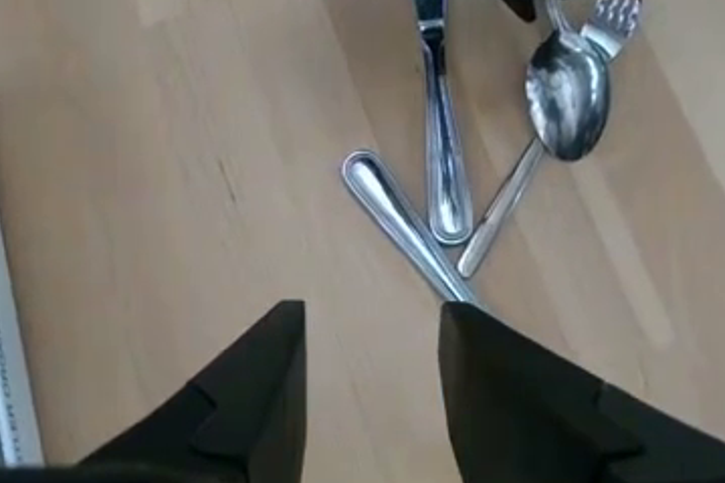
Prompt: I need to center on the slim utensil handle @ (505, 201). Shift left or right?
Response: Right.

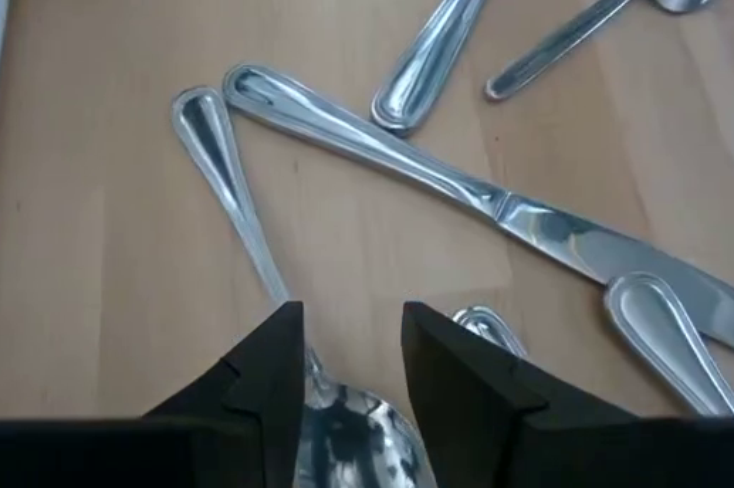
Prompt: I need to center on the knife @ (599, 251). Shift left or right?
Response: Right.

